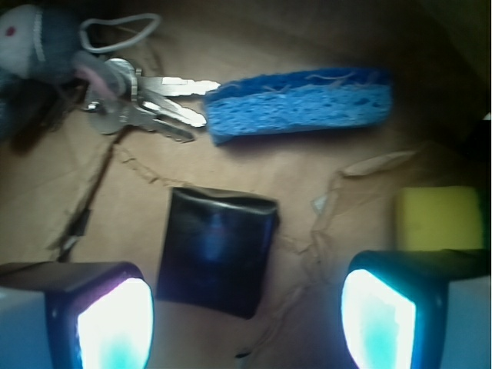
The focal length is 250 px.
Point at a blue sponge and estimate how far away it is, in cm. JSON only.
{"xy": [300, 104], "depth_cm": 8.8}
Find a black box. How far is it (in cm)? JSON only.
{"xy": [217, 251], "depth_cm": 9.2}
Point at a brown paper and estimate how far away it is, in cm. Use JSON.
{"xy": [307, 193], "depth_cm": 11.2}
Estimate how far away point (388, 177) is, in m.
0.10
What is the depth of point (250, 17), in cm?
10.9
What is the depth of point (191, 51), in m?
0.12
